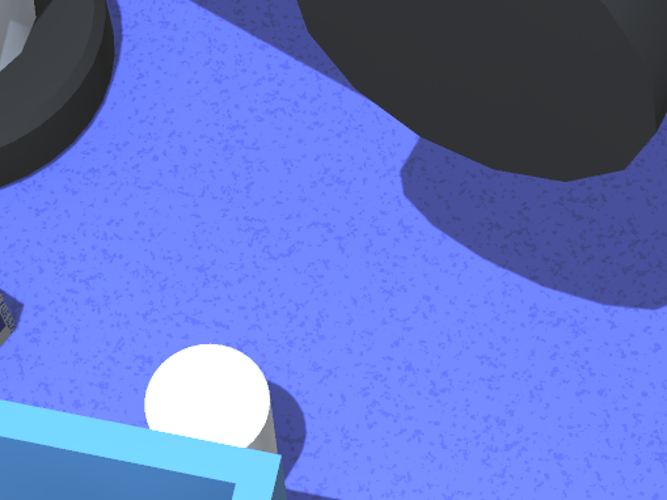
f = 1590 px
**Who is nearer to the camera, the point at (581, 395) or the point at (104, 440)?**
the point at (104, 440)

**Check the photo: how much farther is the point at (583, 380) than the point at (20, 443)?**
13.3 centimeters

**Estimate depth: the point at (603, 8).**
35.4 centimeters

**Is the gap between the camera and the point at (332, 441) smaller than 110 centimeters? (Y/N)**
Y

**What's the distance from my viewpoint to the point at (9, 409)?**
46.7 centimeters

